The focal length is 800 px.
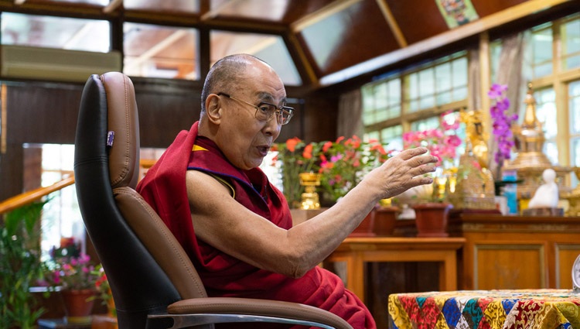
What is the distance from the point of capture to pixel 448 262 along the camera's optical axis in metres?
3.56

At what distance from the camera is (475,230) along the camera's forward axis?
3564 mm

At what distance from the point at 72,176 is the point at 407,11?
13.9 feet

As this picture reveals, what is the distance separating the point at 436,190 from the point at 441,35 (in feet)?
12.7

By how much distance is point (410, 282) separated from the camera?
3918 millimetres

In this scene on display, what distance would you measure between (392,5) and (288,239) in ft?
21.8

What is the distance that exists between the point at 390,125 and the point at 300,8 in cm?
162

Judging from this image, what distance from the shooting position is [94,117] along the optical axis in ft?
4.87

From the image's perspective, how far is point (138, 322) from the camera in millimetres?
1482

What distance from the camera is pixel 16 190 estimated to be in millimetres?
8266

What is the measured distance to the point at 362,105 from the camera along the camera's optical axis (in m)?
8.98

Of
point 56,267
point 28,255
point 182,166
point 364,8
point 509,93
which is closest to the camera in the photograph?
point 182,166

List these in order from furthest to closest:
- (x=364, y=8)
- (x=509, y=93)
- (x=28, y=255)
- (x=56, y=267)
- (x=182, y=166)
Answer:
(x=364, y=8)
(x=509, y=93)
(x=56, y=267)
(x=28, y=255)
(x=182, y=166)

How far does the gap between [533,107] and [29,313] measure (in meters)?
3.04

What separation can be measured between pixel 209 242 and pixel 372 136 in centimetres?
743

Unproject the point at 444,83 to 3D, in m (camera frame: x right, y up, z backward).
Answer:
(1.50, 0.78, -7.77)

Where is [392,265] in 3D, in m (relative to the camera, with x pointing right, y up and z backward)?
(0.51, -0.50, -3.97)

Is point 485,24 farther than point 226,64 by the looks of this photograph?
Yes

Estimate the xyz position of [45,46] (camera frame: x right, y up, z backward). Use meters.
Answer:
(-2.65, 1.28, -8.62)

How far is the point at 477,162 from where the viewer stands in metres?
3.86

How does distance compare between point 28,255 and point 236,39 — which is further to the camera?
point 236,39

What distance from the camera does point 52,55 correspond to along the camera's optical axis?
8422mm

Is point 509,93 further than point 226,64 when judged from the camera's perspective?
Yes
